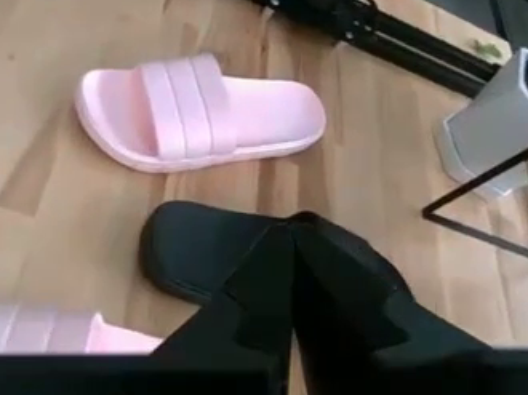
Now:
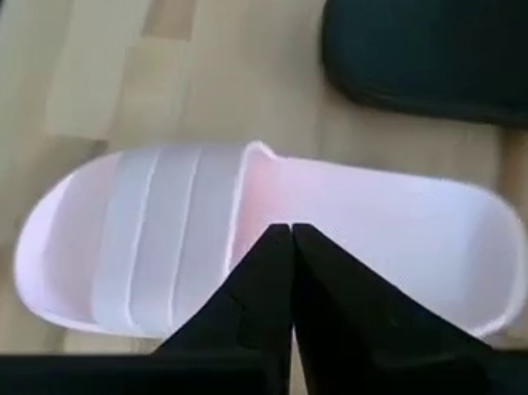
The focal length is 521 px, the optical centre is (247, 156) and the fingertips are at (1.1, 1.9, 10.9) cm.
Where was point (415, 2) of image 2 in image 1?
[209, 229]
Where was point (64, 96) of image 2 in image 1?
out of view
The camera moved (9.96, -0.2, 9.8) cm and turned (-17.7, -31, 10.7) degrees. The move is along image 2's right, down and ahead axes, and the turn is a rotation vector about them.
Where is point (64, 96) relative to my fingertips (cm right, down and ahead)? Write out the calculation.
Match in image 1: out of view, so can't triangulate
Depth by eye ≈ 32.3 cm
Right of the camera = (x - centre x) × depth / focal length = (64 - 247) × 32.3 / 521 = -11.3 cm
Down from the camera = (y - centre y) × depth / focal length = (96 - 156) × 32.3 / 521 = -3.7 cm
From the fingertips = (right, down, depth) - fingertips = (-11.3, -3.7, 32.3) - (1.1, 1.9, 10.9) = (-12.4, -5.6, 21.4) cm
Is that point where the fingertips would close? no
